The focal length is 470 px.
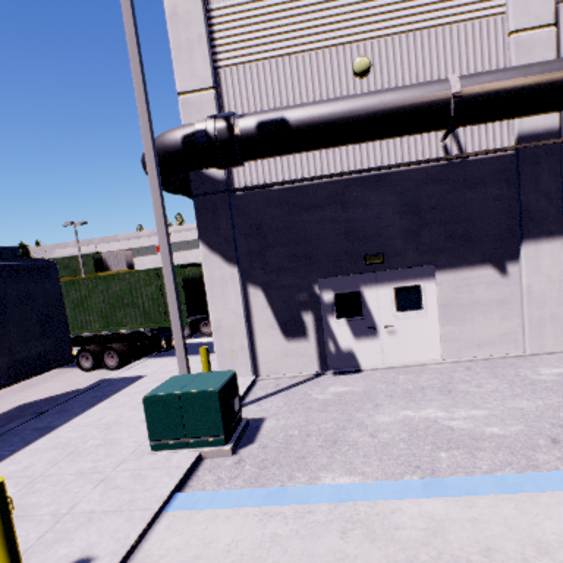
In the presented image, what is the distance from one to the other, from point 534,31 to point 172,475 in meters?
12.2

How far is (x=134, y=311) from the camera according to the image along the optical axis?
17431 millimetres

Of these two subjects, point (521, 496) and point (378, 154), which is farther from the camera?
point (378, 154)

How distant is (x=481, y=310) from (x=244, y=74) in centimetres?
847

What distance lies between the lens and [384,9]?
39.5 feet

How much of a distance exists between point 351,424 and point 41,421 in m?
7.18

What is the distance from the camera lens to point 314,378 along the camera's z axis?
12007mm

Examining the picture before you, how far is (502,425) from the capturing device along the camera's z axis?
24.2 ft

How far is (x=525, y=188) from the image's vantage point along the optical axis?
1157 centimetres

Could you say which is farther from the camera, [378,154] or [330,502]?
[378,154]

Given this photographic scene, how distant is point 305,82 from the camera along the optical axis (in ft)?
40.5

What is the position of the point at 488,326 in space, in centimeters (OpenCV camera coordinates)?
(531, 121, 1198)

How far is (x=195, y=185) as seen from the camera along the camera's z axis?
12556 mm

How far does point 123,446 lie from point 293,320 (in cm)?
579

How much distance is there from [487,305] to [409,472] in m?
7.10

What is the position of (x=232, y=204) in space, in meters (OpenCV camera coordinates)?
(-1.29, -1.94, 12.66)

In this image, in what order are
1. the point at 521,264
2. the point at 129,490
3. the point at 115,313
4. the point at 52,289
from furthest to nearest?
the point at 115,313 > the point at 52,289 > the point at 521,264 > the point at 129,490

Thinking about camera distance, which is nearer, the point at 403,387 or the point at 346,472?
the point at 346,472

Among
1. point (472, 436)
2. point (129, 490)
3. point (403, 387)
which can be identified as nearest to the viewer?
point (129, 490)

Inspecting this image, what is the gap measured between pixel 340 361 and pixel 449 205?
480cm

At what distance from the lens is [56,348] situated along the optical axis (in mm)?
12208

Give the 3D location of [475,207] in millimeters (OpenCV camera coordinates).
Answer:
(4802, -1746, 11930)

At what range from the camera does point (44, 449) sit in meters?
8.46
